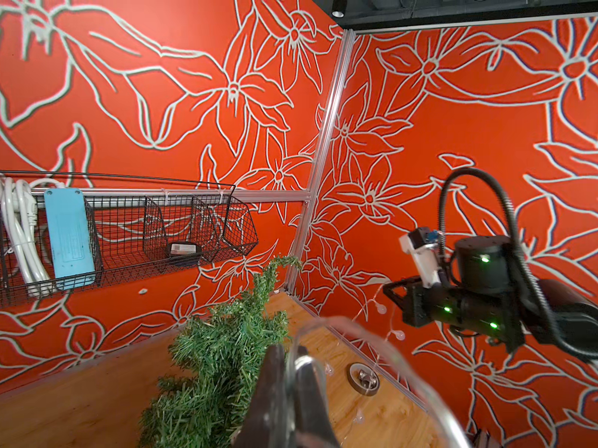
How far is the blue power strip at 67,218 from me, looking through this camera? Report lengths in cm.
42.1 centimetres
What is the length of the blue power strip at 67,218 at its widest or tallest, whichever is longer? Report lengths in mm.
160 millimetres
